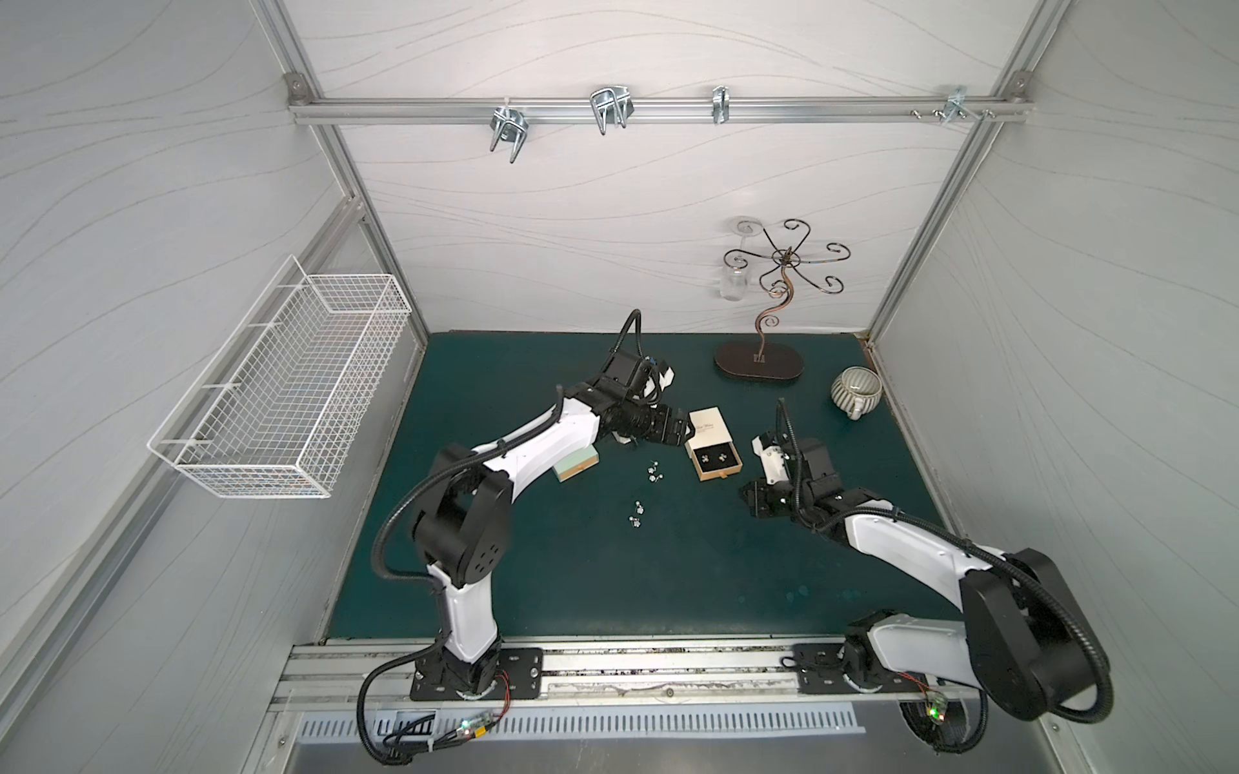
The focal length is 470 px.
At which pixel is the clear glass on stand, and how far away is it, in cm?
(733, 282), 106.3 cm
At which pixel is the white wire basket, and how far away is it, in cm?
(280, 409), 69.5 cm
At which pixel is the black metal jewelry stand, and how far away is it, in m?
(759, 359), 1.172 m
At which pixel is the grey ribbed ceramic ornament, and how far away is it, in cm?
(857, 389), 111.3 cm
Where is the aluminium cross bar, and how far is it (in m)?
(994, 111), 0.808 m
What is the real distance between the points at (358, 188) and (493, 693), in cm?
94.3
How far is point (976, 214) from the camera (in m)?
0.928
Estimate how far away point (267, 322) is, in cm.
69.1
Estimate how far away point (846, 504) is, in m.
0.648
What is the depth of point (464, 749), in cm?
67.3
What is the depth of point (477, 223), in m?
1.043
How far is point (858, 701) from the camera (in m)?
0.728
